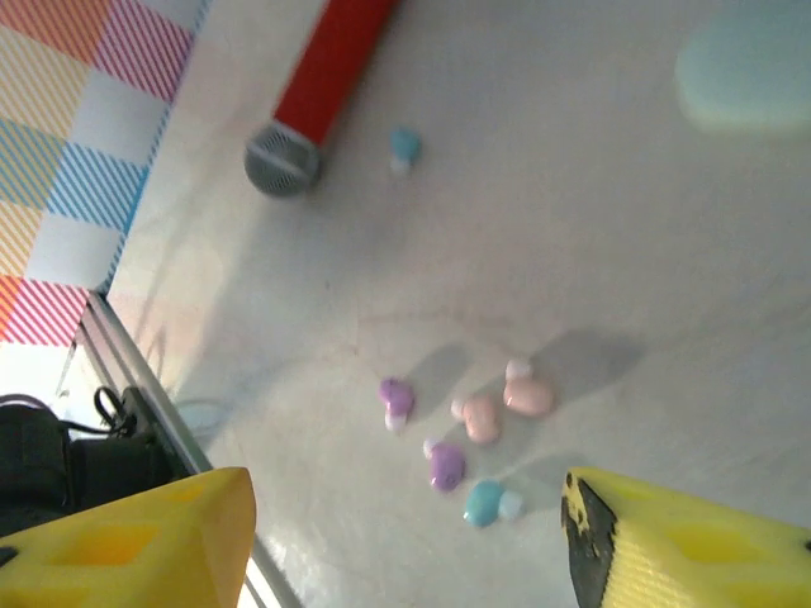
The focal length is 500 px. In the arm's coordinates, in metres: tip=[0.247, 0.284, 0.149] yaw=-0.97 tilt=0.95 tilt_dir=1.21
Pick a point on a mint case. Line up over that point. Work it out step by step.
Mint case: pixel (748, 76)
Going straight down, the gripper lands at: (627, 464)
Offset right in the image: about 0.064 m
Offset up in the image: about 0.127 m
Image right, in the arm's axes = (cos(yaw), sin(yaw)) = (cos(-0.97), sin(-0.97)) = (0.565, -0.825)
Image up, in the arm's axes = (-sin(yaw), cos(yaw)) = (0.825, 0.565)
Move = offset right * image right + offset up * image up = 0.064 * (0.565, -0.825) + 0.127 * (0.825, 0.565) = (0.141, 0.019) m
Target = tip + move = (0.247, 0.284) + (0.141, 0.019) = (0.388, 0.303) m
Length of the move = sqrt(0.141^2 + 0.019^2) = 0.142 m
Lined up to begin with (within 0.02 m)? 0.142 >= 0.02, so no
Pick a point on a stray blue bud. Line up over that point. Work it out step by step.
Stray blue bud: pixel (403, 145)
Going straight down, the gripper lands at: (627, 464)
Offset right in the image: about -0.099 m
Offset up in the image: about 0.178 m
Image right, in the arm's axes = (cos(yaw), sin(yaw)) = (cos(-0.97), sin(-0.97)) = (0.565, -0.825)
Image up, in the arm's axes = (-sin(yaw), cos(yaw)) = (0.825, 0.565)
Move = offset right * image right + offset up * image up = -0.099 * (0.565, -0.825) + 0.178 * (0.825, 0.565) = (0.091, 0.182) m
Target = tip + move = (0.247, 0.284) + (0.091, 0.182) = (0.338, 0.466) m
Length of the move = sqrt(0.091^2 + 0.182^2) = 0.203 m
Lined up to begin with (within 0.02 m)? 0.203 >= 0.02, so no
